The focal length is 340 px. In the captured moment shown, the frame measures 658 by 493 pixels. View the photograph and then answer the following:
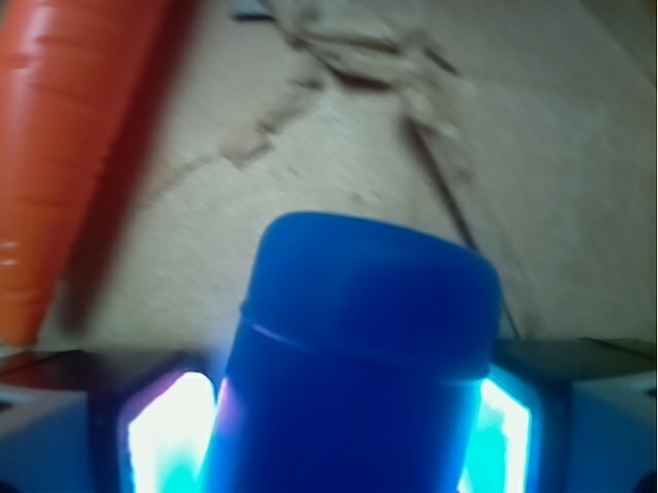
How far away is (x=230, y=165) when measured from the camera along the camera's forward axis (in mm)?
65

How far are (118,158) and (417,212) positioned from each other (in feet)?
0.20

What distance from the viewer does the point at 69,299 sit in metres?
0.07

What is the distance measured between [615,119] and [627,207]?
0.02 metres

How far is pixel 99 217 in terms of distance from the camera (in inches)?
2.60

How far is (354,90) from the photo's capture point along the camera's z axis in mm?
65

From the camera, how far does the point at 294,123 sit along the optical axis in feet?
0.21

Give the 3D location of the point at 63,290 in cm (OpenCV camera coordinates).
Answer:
(-5.0, 0.8, 6.6)

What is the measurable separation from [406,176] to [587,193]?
3.5cm

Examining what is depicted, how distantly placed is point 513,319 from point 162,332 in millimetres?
66

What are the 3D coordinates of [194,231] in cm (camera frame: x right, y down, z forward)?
(-2.3, -0.4, 6.5)

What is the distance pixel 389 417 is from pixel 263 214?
42mm

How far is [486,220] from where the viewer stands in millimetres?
62

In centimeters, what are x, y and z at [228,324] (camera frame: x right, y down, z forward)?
(-1.6, 1.4, 6.4)

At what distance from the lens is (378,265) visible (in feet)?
0.19

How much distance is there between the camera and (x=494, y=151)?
6.2cm

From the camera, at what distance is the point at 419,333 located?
0.06 metres

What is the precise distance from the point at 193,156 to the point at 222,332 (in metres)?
0.03
